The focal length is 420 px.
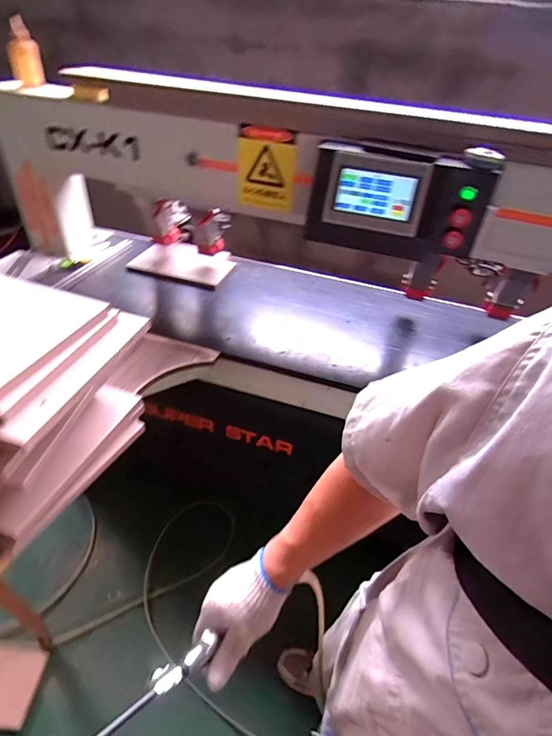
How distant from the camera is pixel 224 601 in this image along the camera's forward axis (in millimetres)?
506

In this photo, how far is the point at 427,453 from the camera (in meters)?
0.281

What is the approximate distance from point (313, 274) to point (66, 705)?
151.0 centimetres

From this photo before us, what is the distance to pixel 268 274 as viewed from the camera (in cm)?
150.5

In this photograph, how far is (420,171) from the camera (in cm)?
95.5

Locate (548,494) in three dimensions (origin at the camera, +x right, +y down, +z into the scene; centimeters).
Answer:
(12.7, 5.9, 19.5)

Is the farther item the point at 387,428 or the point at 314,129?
the point at 314,129

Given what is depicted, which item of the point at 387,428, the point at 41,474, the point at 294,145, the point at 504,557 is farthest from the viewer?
the point at 294,145

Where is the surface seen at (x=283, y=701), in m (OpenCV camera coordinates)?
(0.023, 0.962, 1.206)

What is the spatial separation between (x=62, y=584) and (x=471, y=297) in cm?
167.1

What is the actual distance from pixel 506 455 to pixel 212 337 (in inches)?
49.15

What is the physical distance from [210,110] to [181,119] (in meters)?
0.087

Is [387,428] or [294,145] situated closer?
[387,428]

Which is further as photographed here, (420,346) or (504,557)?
(420,346)

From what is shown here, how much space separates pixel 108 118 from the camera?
1.172 m

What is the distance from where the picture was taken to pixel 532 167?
108.0cm

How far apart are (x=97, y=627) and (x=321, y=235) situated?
1299 mm

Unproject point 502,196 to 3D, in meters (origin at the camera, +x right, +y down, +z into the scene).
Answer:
(0.556, -0.422, 1.025)

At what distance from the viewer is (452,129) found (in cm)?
108.2

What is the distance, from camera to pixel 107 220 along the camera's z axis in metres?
1.607

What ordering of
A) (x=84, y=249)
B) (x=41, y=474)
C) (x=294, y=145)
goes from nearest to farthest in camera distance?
1. (x=41, y=474)
2. (x=294, y=145)
3. (x=84, y=249)

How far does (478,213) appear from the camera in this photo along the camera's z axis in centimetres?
101.0

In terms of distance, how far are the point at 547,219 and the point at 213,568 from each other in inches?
59.61
